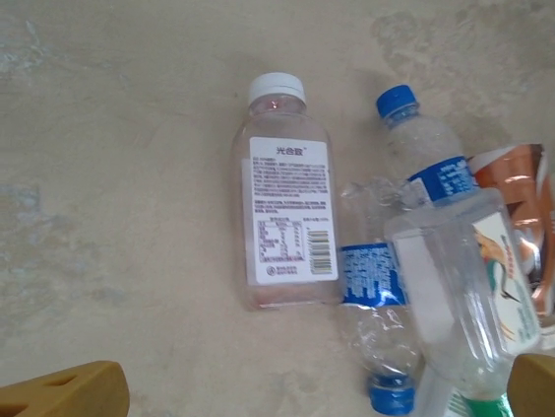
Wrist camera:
Right now, the white-capped bottle at column 280, row 148 is 18 cm from the gripper tips.
The lateral correction needed for the white printed label at column 293, row 245 is to the left.
